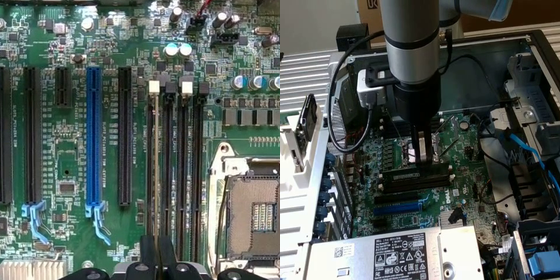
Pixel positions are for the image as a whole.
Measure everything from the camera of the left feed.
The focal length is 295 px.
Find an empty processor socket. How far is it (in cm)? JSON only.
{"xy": [264, 216], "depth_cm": 20.3}
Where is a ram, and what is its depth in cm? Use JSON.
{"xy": [154, 175], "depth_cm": 20.1}
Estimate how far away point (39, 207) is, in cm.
19.5
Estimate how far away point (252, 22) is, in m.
0.20
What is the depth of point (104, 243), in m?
0.20
